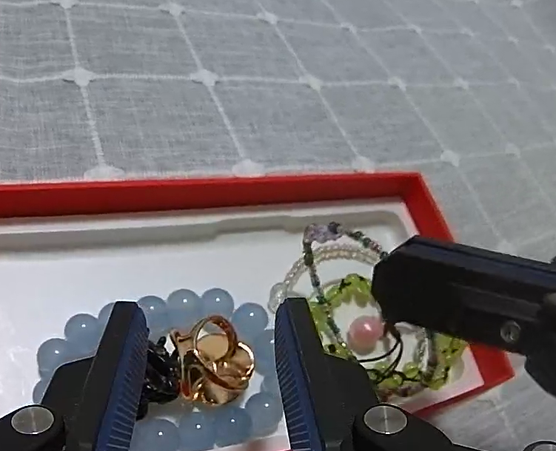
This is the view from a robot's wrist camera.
- Would the red box at 187,191 be more than 7.6 centimeters from the camera in this shot? Return a boolean.
- true
- Find out if pixel 350,248 is farther than 40 centimeters from the camera
Return a boolean.
- false
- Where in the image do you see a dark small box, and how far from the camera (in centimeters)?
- can't see any dark small box
